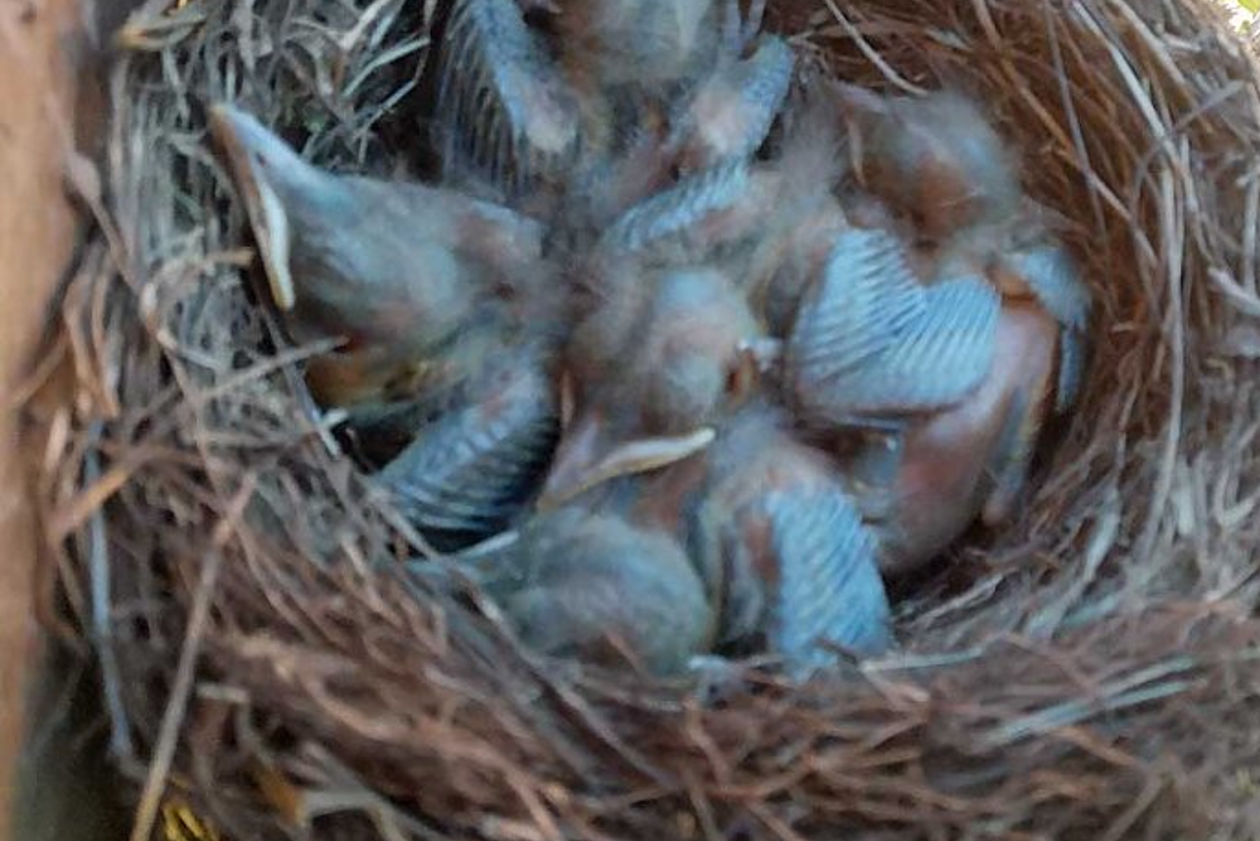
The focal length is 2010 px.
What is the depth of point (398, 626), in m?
0.243
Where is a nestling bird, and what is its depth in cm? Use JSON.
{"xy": [411, 321], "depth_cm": 26.9}
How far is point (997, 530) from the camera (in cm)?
29.8
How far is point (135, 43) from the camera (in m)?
0.253
